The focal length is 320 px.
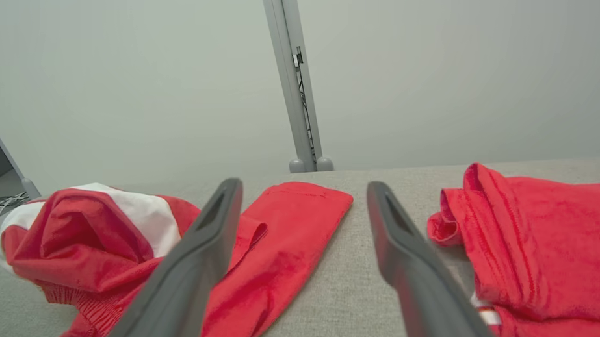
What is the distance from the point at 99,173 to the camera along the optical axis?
3.277 feet

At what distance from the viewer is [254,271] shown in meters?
0.25

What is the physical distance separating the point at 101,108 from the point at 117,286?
2.594ft

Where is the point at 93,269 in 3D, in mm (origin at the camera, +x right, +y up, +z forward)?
(-148, -73, 228)

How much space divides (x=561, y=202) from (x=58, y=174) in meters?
1.29

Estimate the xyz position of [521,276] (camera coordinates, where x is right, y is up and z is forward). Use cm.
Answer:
(14.0, -6.8, 19.4)

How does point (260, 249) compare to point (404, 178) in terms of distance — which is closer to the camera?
point (260, 249)

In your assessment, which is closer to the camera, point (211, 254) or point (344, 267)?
point (211, 254)

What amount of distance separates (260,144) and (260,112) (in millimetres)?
83

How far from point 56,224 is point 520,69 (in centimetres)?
71.6

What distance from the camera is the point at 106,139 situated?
921 millimetres

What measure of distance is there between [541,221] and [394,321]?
132 mm

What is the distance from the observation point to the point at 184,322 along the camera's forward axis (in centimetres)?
6.5

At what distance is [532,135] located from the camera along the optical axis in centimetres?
62.7

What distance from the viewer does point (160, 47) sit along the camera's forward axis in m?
0.74

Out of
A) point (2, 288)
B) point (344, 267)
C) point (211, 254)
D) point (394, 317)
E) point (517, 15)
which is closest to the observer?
point (211, 254)

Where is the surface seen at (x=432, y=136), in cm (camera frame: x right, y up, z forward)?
(28.6, 6.9, 68.2)

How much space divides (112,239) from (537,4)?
0.70m

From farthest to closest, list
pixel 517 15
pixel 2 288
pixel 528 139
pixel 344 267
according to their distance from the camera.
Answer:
pixel 528 139
pixel 517 15
pixel 2 288
pixel 344 267

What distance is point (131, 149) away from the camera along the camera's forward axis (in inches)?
36.00

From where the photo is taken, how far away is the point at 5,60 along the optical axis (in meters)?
0.88

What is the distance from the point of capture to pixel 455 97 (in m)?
0.63

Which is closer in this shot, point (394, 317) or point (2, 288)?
point (394, 317)
